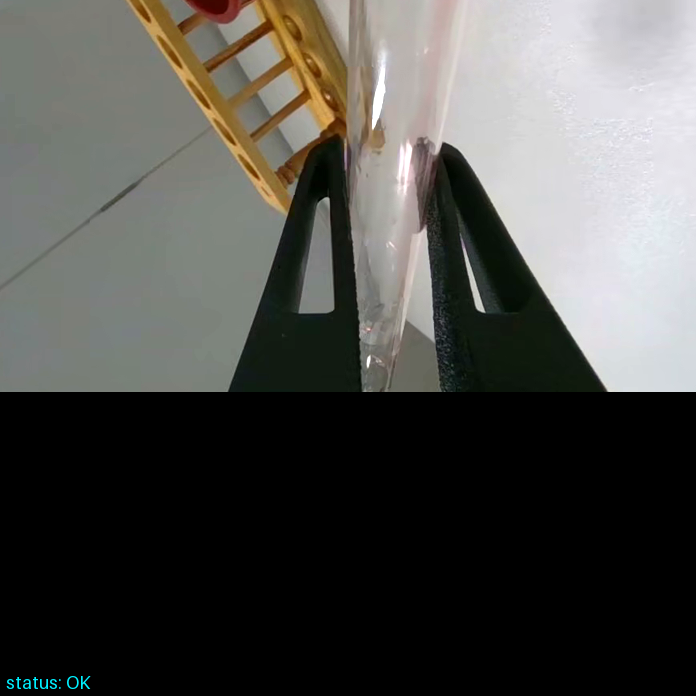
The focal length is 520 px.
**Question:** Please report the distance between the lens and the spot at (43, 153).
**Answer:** 463 mm.

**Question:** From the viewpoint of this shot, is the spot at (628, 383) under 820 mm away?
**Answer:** Yes

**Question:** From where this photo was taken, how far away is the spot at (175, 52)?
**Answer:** Close to 272 mm.

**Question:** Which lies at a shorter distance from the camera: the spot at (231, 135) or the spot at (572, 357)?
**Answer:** The spot at (572, 357).

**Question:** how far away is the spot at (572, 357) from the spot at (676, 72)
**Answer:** Looks like 126 mm.

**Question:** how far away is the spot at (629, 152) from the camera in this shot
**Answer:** About 197 mm.

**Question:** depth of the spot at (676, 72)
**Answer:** It's roughly 159 mm from the lens.

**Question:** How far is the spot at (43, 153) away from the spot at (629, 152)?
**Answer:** About 468 mm.

